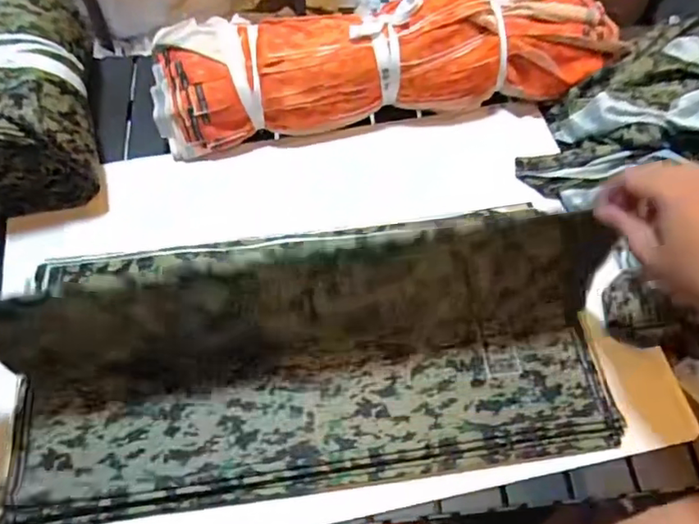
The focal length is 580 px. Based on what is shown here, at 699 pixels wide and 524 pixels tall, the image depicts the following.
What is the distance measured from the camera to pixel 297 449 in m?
0.499

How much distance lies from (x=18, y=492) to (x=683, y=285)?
52.8 centimetres

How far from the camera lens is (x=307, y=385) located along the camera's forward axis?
1.738 feet

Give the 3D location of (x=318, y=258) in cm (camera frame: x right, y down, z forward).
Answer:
(-2.3, -0.2, 44.3)

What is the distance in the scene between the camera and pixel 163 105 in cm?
65.0

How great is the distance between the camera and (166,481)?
472 millimetres

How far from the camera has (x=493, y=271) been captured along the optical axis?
49.5 cm

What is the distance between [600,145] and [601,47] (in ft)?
0.494

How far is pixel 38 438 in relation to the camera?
49.9cm

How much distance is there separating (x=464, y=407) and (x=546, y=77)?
1.333 feet

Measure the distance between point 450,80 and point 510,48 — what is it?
0.274 feet

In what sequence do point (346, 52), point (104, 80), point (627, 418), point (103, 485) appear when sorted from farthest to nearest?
point (104, 80), point (346, 52), point (627, 418), point (103, 485)

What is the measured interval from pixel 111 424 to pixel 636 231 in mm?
458

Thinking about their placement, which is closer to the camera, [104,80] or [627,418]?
[627,418]

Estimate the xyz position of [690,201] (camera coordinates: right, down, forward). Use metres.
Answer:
(0.236, -0.041, 0.402)

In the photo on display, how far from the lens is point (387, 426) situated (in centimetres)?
51.0

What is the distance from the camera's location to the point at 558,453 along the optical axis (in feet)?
1.645

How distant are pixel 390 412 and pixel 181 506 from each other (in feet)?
0.630

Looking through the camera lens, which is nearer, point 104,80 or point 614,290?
point 614,290

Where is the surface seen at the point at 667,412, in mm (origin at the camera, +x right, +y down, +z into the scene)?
(297, 141, 535)

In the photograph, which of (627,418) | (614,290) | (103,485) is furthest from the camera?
(614,290)

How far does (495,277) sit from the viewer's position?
0.500m

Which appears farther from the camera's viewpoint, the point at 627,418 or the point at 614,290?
the point at 614,290
